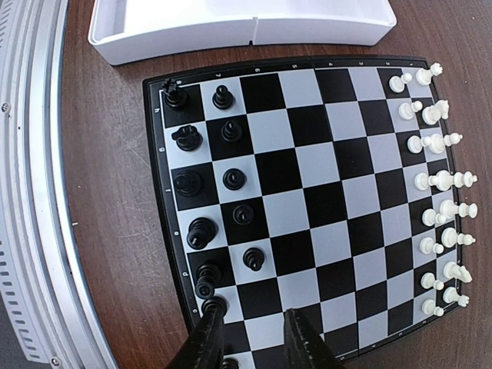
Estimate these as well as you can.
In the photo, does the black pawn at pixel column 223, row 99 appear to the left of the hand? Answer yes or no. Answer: yes
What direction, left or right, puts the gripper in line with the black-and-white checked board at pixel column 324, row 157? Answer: right
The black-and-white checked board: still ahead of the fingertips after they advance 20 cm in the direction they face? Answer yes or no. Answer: no
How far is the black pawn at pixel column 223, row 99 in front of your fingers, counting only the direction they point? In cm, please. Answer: approximately 12.8 cm
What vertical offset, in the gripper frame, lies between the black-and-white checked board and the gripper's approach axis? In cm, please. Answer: up: 2.6 cm
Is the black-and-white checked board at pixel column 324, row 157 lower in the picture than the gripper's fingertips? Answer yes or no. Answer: no
